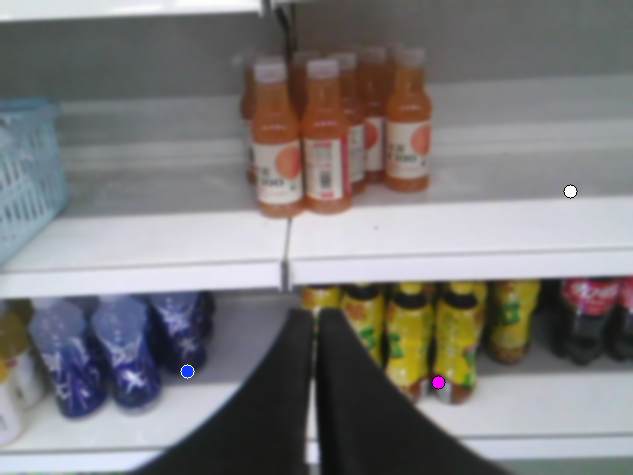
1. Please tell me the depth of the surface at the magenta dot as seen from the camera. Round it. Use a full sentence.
The range from the camera to the surface at the magenta dot is 72 centimetres.
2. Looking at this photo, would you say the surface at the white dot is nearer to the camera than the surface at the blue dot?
Yes.
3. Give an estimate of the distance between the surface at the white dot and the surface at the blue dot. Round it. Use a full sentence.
The distance separating the surface at the white dot and the surface at the blue dot is roughly 65 centimetres.
